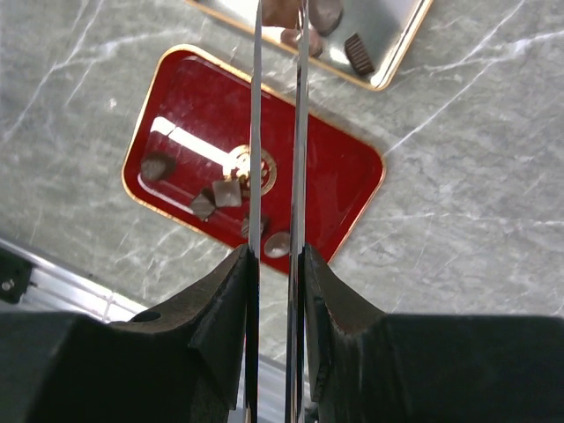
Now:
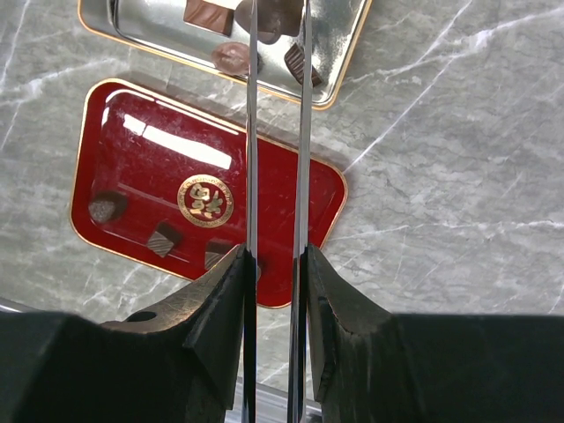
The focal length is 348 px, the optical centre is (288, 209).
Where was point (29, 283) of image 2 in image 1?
[66, 236]
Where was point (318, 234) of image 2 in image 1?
[350, 214]
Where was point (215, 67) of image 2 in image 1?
[281, 42]
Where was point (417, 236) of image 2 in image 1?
[441, 225]
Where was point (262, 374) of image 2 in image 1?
[276, 350]
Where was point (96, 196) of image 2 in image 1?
[149, 156]
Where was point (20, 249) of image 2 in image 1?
[64, 202]
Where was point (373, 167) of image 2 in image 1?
[409, 155]
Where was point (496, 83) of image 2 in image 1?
[529, 88]
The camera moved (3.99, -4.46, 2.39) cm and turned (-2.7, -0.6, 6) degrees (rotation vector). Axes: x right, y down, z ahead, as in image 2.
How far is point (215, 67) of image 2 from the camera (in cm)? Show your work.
Same point in image 1: (281, 42)
Lens distortion: small
With the camera's turn undone = (281, 42) rotated by (2.7, 0.6, -6) degrees = (266, 23)
Shift in x = 266 − 215 = 51 px
Pixels from centre = 266 − 288 = -22 px
Depth = (focal length × move right − pixels from centre × move ahead) / shift = (348 × 3.99 − (-22) × 2.39) / 51 = (1388.52 − (-52.58)) / 51 = 1441.1 / 51 = 28.3 cm
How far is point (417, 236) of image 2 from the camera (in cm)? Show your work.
Same point in image 1: (441, 225)
Lens distortion: small
With the camera's turn undone = (441, 225) rotated by (2.7, 0.6, -6) degrees = (445, 192)
Shift in y = 192 − 236 = -44 px
Pixels from centre = 192 − 209 = -17 px
Depth = (focal length × move down − pixels from centre × move ahead) / shift = (348 × (-4.46) − (-17) × 2.39) / (-44) = (-1552.08 − (-40.63)) / (-44) = -1511.45 / (-44) = 34.4 cm
